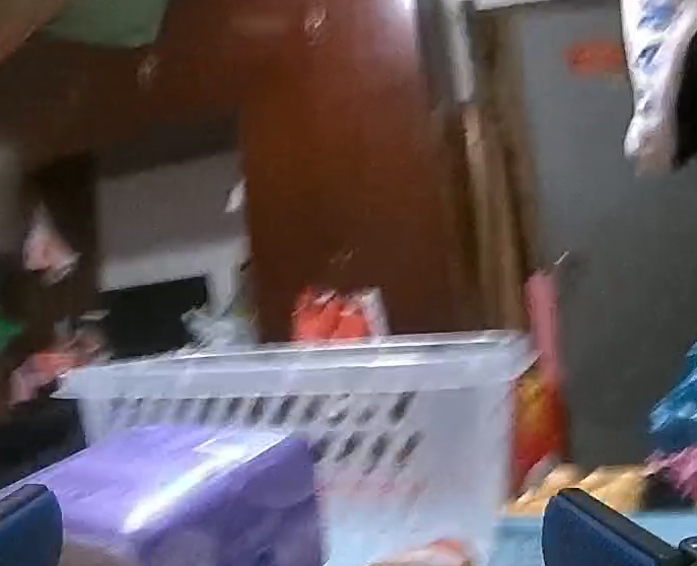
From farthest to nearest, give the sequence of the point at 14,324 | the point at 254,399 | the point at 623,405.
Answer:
the point at 14,324
the point at 623,405
the point at 254,399

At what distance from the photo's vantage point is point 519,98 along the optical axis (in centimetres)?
287.0

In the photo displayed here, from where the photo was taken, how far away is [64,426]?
1613 mm

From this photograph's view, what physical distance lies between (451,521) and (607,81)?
8.747 feet

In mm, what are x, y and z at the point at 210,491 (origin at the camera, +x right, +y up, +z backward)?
(-45, -69, -242)

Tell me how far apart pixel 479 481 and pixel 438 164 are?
7.632ft

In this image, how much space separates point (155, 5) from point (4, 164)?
1079 mm

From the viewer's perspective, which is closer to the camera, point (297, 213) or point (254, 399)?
point (254, 399)

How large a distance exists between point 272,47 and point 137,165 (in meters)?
1.028

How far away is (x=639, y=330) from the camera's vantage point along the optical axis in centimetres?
265.6

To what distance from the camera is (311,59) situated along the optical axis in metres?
2.788

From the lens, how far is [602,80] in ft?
8.901

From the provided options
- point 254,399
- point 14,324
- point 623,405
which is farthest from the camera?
point 14,324

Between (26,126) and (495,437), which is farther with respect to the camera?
(26,126)

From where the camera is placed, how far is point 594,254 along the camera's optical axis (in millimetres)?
2711

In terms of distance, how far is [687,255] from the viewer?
2618mm

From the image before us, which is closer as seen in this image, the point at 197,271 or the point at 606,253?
the point at 606,253

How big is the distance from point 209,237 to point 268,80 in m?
0.901

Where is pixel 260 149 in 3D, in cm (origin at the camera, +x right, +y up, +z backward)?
(-33.4, 51.1, -286.3)

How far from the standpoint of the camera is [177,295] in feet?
10.551

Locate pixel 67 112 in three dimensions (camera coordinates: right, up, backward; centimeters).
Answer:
(-125.6, 78.2, -320.3)

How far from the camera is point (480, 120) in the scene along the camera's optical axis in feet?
9.823

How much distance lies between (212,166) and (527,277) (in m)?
1.532
